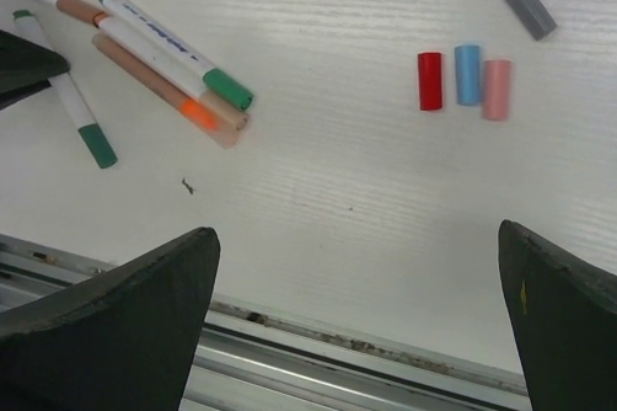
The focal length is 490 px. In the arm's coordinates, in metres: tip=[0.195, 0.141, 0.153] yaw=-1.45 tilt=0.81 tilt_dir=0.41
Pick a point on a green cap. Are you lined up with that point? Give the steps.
Green cap: pixel (94, 138)
Where the gripper would land if lowered straight down: (433, 182)
Error right in the picture ≈ -0.233 m
Error up in the picture ≈ 0.026 m
Picture right, in the arm's axes = (cos(yaw), sin(yaw)) = (cos(-1.45), sin(-1.45)) = (0.121, -0.993)
Picture up, in the arm's axes = (-sin(yaw), cos(yaw)) = (0.993, 0.121)
Move = error right · picture right + error up · picture up = -0.233 · (0.121, -0.993) + 0.026 · (0.993, 0.121) = (-0.002, 0.235) m
Goal = tip + move = (0.195, 0.141) + (-0.002, 0.235) = (0.193, 0.376) m
Distance to move = √((-0.002)² + 0.235²) = 0.235 m
Lined up (within 0.02 m)? 0.235 ≥ 0.02, so no
